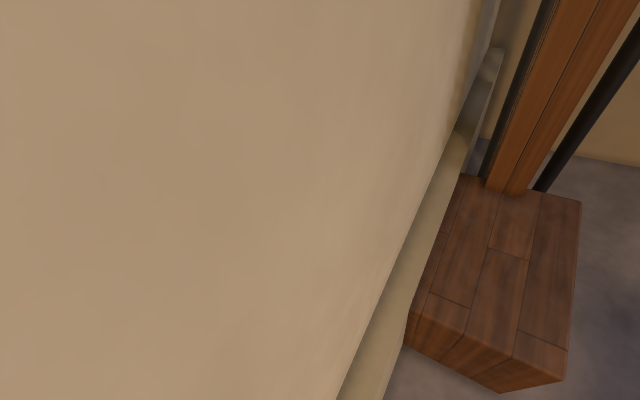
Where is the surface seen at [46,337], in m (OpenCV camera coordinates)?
(-0.092, 0.046, 0.097)

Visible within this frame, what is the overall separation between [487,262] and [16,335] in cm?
87.4

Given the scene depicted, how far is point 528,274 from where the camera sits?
2.389 ft

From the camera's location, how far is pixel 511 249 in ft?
2.537

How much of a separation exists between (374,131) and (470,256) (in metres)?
0.627

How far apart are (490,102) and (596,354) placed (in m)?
1.117

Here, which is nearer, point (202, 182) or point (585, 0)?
point (202, 182)

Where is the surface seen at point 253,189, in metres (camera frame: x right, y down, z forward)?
(-0.039, -0.006, 0.167)

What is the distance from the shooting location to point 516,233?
0.797m

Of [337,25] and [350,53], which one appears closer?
[337,25]

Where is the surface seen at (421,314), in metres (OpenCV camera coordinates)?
(0.256, 0.288, 0.723)

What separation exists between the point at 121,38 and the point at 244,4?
5.7 cm

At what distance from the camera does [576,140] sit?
2.960 feet

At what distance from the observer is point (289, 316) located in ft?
0.877

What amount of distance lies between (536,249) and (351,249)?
0.660m

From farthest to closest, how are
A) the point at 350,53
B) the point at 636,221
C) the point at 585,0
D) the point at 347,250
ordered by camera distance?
the point at 636,221, the point at 585,0, the point at 347,250, the point at 350,53

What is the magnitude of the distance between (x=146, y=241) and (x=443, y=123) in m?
0.793

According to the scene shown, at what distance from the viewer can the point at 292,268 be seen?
243 mm

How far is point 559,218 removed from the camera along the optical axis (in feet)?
2.622

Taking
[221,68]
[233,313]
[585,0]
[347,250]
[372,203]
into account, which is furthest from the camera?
[585,0]

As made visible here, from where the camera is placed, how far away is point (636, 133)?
1.235 m

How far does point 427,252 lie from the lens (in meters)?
0.760

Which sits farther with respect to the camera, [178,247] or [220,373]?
[220,373]
